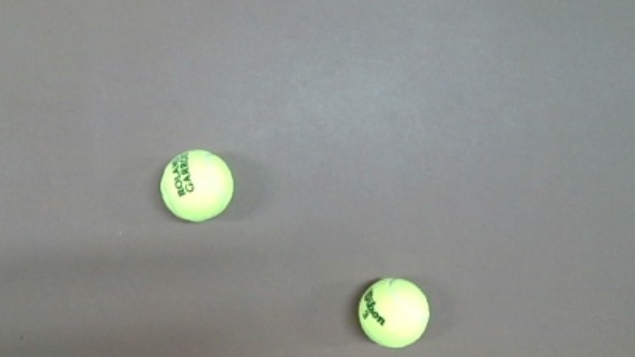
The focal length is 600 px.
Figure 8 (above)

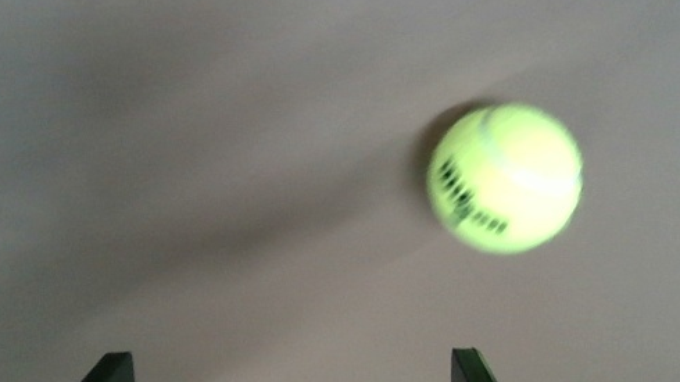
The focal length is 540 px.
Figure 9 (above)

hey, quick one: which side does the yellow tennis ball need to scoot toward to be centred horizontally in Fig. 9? Left.
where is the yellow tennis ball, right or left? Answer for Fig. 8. Left.
